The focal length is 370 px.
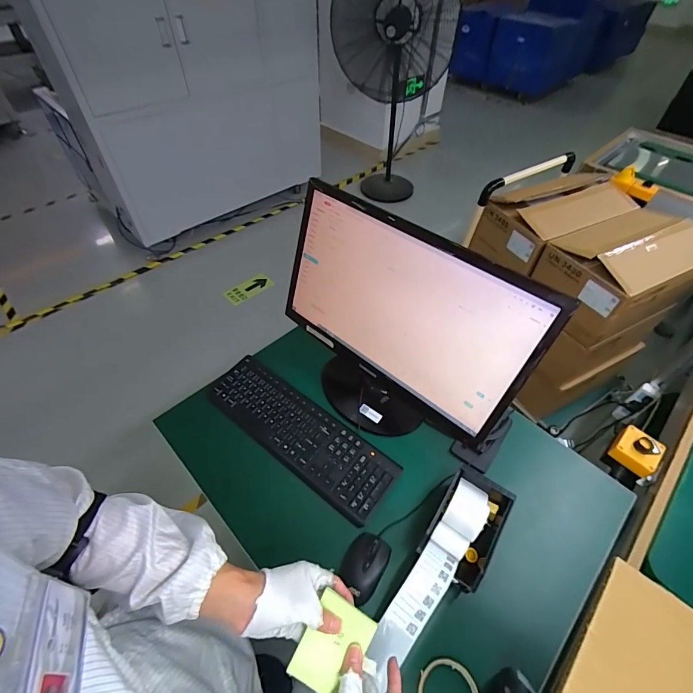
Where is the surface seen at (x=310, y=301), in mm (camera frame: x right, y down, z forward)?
(-80, -100, 813)

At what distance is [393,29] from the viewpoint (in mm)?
1823

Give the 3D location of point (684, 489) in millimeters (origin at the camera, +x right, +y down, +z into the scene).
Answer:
(657, 278, 712)

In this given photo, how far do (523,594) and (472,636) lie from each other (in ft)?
0.411

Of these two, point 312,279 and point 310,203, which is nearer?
point 310,203

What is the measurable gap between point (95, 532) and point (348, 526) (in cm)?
40.4

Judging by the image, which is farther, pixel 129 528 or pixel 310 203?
pixel 310 203

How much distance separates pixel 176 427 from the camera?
2.621 ft

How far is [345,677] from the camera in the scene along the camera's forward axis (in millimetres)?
401

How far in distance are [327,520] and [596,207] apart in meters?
1.307

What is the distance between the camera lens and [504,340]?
22.42 inches

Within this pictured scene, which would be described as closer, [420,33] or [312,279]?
[312,279]

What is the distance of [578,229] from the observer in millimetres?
1189

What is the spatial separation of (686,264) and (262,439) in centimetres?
127.8

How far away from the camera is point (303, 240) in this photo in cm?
76.0

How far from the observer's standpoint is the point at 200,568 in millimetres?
405

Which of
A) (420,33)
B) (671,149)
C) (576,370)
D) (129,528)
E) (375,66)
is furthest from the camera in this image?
(375,66)

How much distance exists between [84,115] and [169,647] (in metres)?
2.702

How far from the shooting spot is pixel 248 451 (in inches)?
30.15

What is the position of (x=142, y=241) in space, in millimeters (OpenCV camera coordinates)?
(-1394, -714, 2503)

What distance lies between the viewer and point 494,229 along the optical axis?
1.301 meters

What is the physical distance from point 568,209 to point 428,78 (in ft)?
5.381

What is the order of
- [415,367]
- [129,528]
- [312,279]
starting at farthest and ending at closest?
[312,279], [415,367], [129,528]
